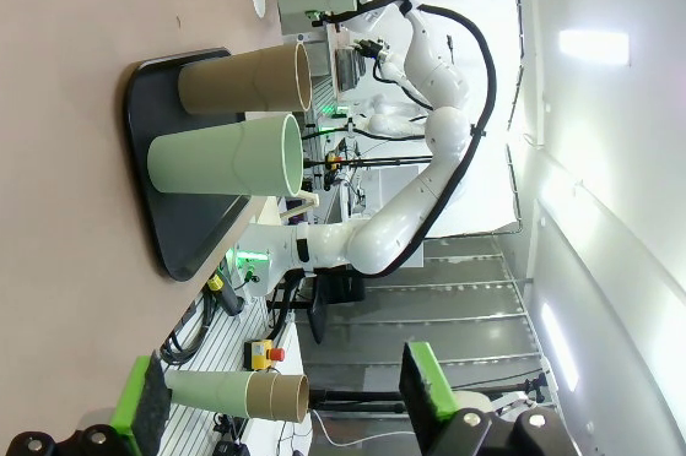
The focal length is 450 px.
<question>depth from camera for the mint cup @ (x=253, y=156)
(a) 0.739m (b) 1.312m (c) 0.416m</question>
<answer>c</answer>
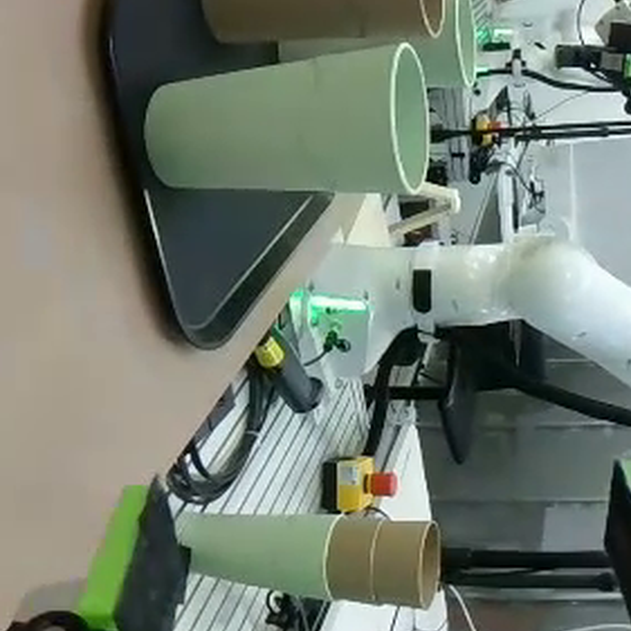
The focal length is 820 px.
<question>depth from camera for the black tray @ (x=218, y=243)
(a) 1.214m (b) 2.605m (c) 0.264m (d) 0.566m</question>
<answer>d</answer>
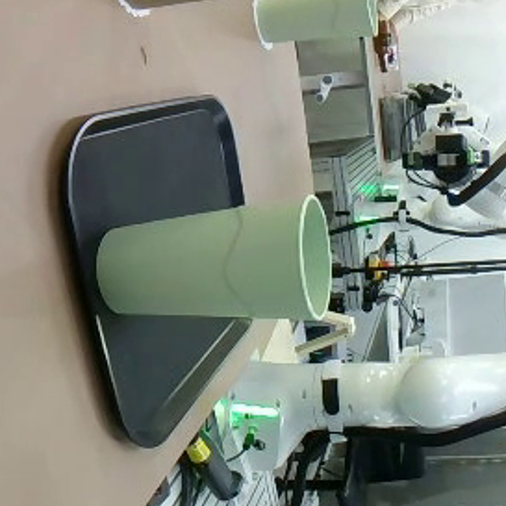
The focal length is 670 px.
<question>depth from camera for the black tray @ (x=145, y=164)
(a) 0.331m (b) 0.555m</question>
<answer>b</answer>
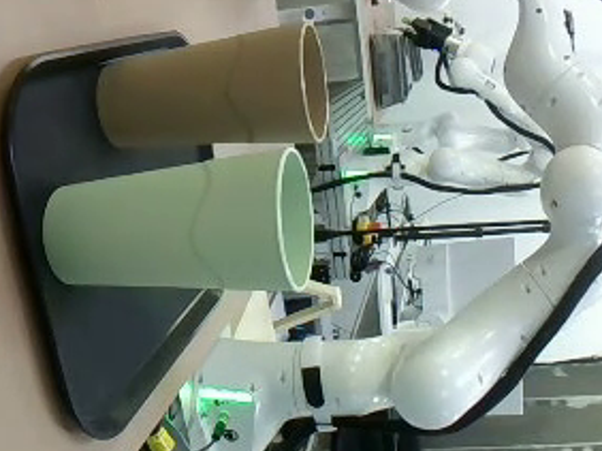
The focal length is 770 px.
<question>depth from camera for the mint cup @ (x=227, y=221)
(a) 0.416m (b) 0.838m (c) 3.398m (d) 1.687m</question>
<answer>a</answer>
